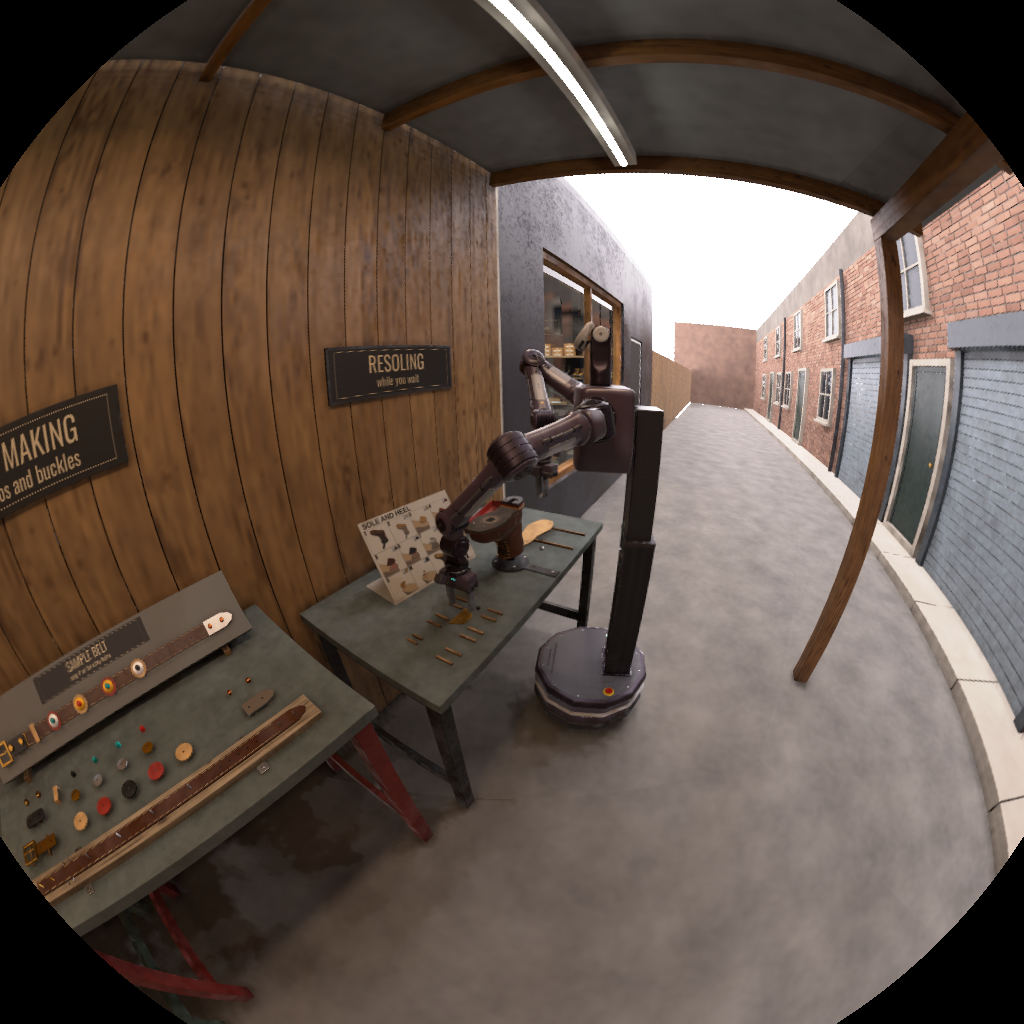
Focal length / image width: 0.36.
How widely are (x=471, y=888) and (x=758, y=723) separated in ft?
4.87

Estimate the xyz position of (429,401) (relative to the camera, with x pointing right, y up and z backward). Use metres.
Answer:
(-0.359, 0.481, -1.515)

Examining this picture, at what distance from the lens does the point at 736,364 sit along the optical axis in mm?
17696

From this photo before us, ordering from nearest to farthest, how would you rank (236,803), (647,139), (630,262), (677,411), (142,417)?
(236,803), (142,417), (647,139), (630,262), (677,411)

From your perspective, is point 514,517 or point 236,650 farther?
point 514,517

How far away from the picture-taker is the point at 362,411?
4.004ft

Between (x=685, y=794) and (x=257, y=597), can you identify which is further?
(x=685, y=794)

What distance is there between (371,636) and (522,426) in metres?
1.73

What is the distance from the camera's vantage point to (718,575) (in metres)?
2.60

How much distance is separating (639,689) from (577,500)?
7.651 feet

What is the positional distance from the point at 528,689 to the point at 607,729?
0.46 meters

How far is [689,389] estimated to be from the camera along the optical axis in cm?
1848.9

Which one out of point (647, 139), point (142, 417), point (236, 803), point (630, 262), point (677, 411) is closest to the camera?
point (236, 803)

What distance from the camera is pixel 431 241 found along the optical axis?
127.0 cm

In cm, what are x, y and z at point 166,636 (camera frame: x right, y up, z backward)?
(-88.5, -31.9, -59.8)

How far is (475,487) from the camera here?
0.85 metres

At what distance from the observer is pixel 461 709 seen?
5.231ft

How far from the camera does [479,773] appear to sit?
4.128 feet

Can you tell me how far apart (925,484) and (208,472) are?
547.9 cm

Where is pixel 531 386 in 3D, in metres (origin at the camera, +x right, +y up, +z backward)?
(0.073, 0.472, -1.319)

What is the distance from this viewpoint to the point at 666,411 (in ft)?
30.48

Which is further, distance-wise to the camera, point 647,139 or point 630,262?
point 630,262

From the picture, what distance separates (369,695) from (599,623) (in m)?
1.43
